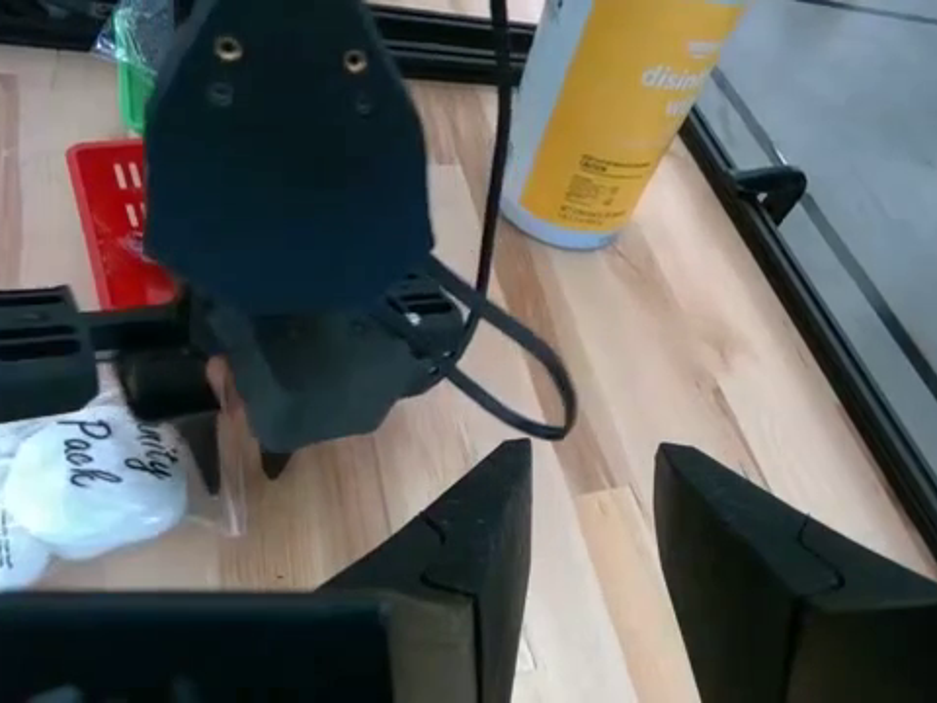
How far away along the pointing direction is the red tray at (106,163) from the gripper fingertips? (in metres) roughly 0.24 m
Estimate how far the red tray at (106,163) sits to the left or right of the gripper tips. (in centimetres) 23 cm left
